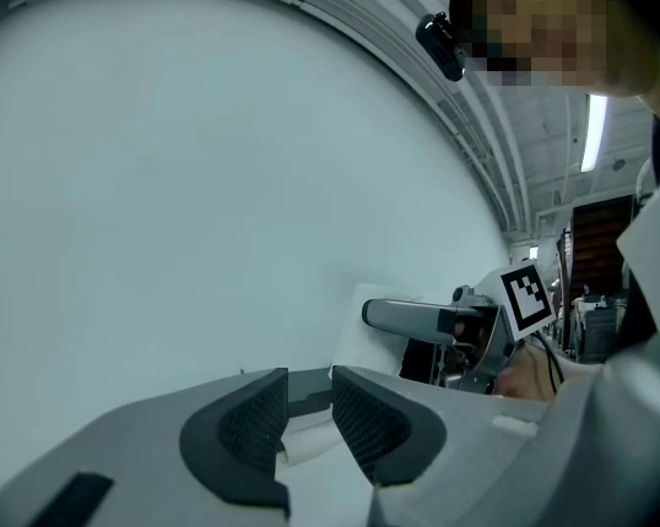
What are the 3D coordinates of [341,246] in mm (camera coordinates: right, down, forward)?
(24, -34, 381)

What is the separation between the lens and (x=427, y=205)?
0.696 m

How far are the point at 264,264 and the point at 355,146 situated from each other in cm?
42.8

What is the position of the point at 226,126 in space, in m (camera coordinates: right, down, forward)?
(-0.185, -0.258, 0.269)

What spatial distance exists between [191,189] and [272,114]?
0.839ft

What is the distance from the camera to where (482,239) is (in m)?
1.365

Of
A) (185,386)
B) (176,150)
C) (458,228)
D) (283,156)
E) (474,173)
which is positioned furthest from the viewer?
(474,173)

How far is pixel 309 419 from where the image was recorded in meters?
0.270

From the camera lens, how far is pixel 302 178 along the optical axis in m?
0.351

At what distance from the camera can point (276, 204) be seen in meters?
0.308

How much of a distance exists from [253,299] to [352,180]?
36.2 centimetres

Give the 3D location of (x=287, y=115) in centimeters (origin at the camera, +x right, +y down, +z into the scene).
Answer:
(-9.0, -34.4, 35.8)

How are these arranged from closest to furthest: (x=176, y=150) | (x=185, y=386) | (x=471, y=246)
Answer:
1. (x=185, y=386)
2. (x=176, y=150)
3. (x=471, y=246)

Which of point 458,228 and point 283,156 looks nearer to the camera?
point 283,156

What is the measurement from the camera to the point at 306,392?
203 mm

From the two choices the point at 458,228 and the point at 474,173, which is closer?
the point at 458,228

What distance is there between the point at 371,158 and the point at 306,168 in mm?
258

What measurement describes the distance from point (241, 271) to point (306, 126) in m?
0.370

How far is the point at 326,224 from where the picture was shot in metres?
0.368

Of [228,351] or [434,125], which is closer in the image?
[228,351]

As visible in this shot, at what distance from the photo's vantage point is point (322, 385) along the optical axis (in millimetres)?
229

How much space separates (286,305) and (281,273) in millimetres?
53

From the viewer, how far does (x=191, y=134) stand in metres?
0.230
